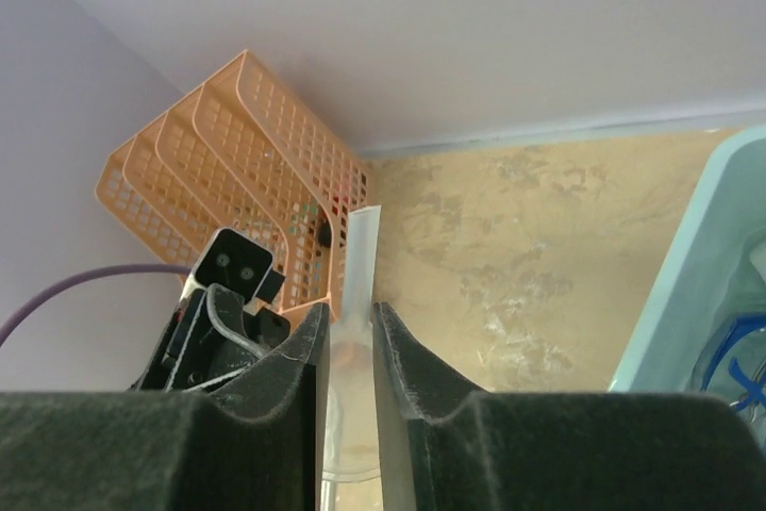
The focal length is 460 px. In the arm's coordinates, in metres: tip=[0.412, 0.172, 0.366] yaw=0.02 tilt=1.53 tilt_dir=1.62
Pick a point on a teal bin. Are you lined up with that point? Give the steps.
Teal bin: at (744, 204)
Spot straight below the gripper: (610, 482)
Gap right in the image ≈ 0.155 m
Gap up in the image ≈ 0.146 m
Image right, in the arm's axes = (cos(yaw), sin(yaw)) = (cos(0.02), sin(0.02)) = (1.000, 0.020)
Image up, in the arm's axes = (-sin(yaw), cos(yaw)) = (-0.020, 1.000)
Move = gap right * image right + gap up * image up = 0.155 * (1.000, 0.020) + 0.146 * (-0.020, 1.000) = (0.152, 0.149) m
New position = tip + move = (0.412, 0.172) + (0.152, 0.149) = (0.564, 0.321) m
Distance to move = sqrt(0.152^2 + 0.149^2) = 0.213 m
Lined up (within 0.02 m)? 0.213 >= 0.02, so no
